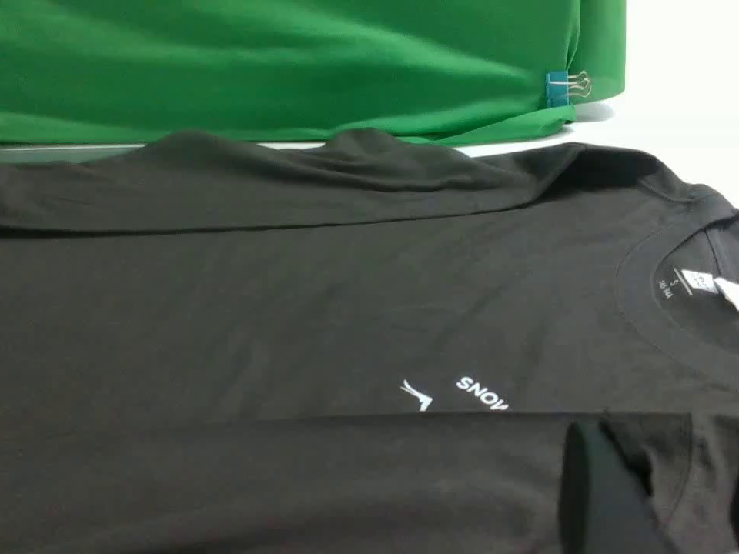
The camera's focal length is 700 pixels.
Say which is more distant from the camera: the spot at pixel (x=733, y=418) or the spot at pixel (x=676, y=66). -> spot at pixel (x=676, y=66)
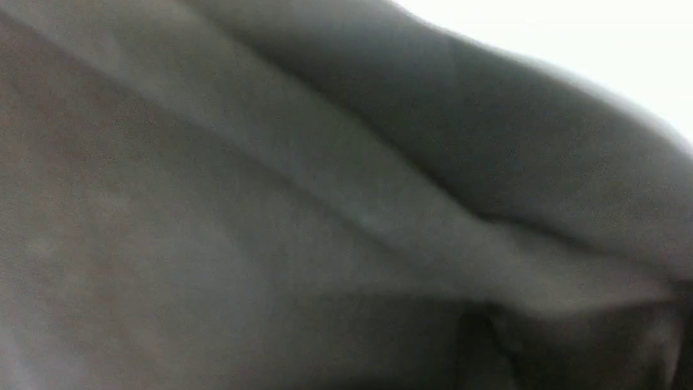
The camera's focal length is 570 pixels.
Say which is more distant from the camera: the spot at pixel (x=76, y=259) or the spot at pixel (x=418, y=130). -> spot at pixel (x=76, y=259)
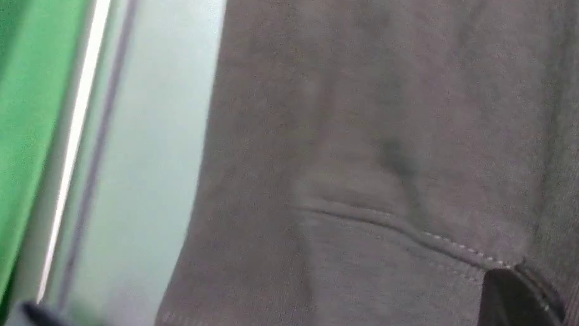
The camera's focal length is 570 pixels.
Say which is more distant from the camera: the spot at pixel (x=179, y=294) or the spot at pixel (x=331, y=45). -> spot at pixel (x=179, y=294)
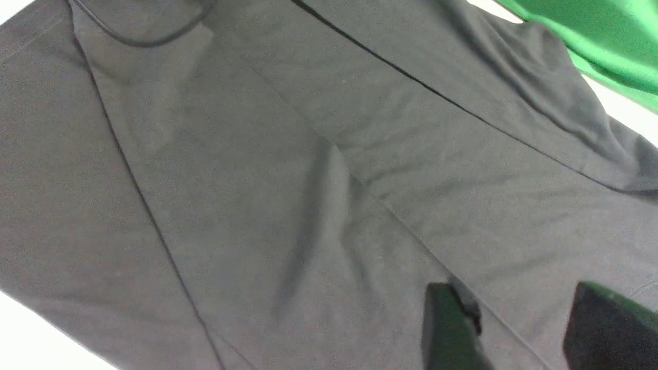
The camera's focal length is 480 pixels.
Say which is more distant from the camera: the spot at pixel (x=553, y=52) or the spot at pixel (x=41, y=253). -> spot at pixel (x=553, y=52)
